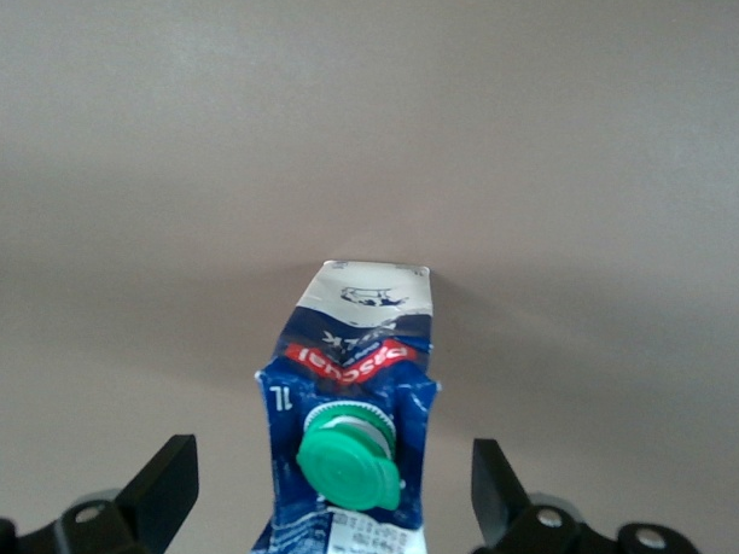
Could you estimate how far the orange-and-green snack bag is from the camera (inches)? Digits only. not in the image
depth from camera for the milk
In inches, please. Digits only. 6.4
